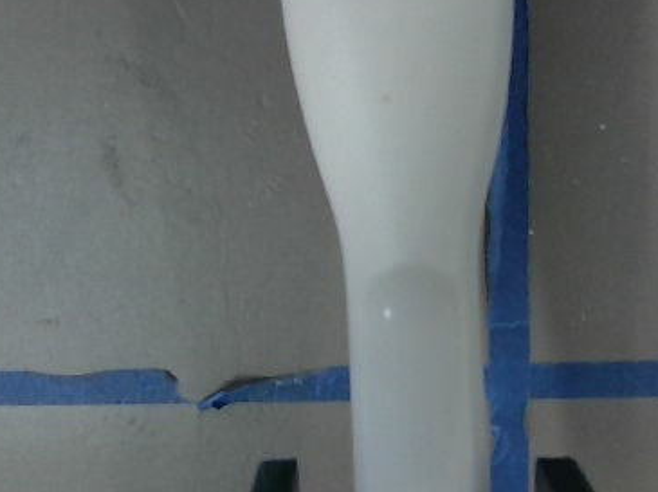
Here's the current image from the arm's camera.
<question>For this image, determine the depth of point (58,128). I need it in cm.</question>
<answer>Point (58,128) lies at roughly 19.8cm from the camera.</answer>
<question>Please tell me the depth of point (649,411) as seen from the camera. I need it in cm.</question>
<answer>The z-distance from the camera to point (649,411) is 20.7cm.</answer>
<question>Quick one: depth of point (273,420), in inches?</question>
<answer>The camera sees point (273,420) at a depth of 8.6in.</answer>
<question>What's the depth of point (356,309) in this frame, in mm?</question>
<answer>In camera coordinates, point (356,309) has a depth of 142mm.</answer>
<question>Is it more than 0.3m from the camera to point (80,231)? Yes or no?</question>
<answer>No</answer>
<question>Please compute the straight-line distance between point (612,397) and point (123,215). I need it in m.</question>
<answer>The vector from point (612,397) to point (123,215) has a length of 0.128m.</answer>
